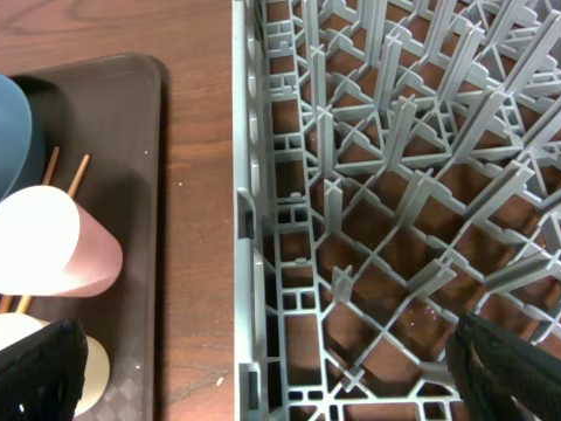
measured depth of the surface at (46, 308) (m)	0.317
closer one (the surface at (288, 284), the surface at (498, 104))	surface at (498, 104)
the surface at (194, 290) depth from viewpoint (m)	0.309
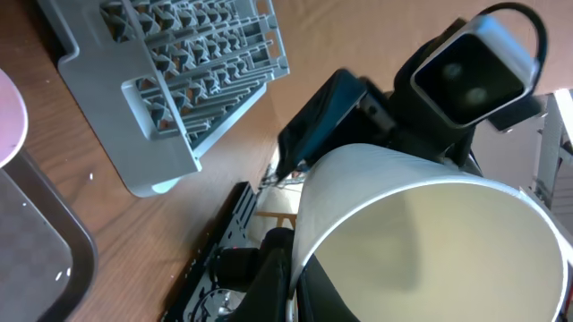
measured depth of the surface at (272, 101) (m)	0.879
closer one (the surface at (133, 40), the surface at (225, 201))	surface at (133, 40)
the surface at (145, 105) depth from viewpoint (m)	0.297
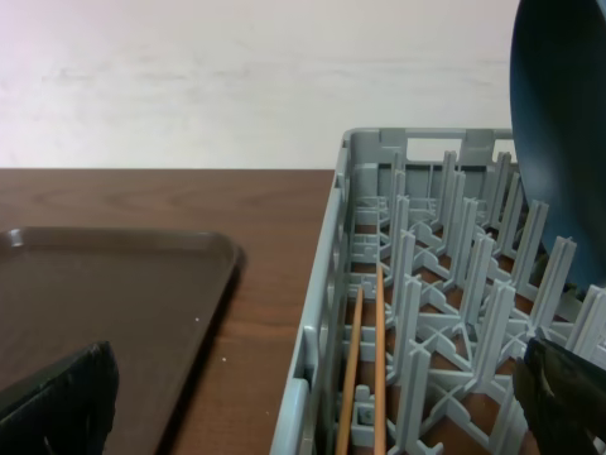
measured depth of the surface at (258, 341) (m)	0.329
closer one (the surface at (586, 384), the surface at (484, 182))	surface at (586, 384)
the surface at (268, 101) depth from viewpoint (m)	0.571
